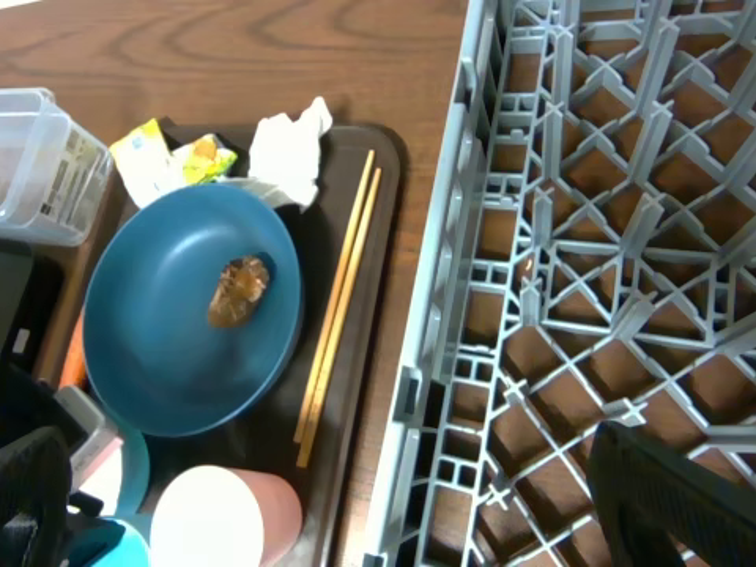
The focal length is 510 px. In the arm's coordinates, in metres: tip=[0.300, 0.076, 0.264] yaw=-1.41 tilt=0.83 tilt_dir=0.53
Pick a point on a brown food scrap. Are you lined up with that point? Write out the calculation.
Brown food scrap: pixel (244, 277)
Going straight down, the gripper lands at: (479, 459)
Offset right in the image ~ -0.172 m
Offset up in the image ~ 0.137 m
Image right, in the arm's axes = (cos(yaw), sin(yaw)) = (cos(-1.41), sin(-1.41)) = (0.160, -0.987)
Image up, in the arm's axes = (-sin(yaw), cos(yaw)) = (0.987, 0.160)
Move = offset right * image right + offset up * image up = -0.172 * (0.160, -0.987) + 0.137 * (0.987, 0.160) = (0.108, 0.192) m
New position = tip + move = (0.300, 0.076) + (0.108, 0.192) = (0.408, 0.268) m
Distance to move = sqrt(0.108**2 + 0.192**2) = 0.220 m
Lined up (within 0.02 m)? 0.220 >= 0.02, so no
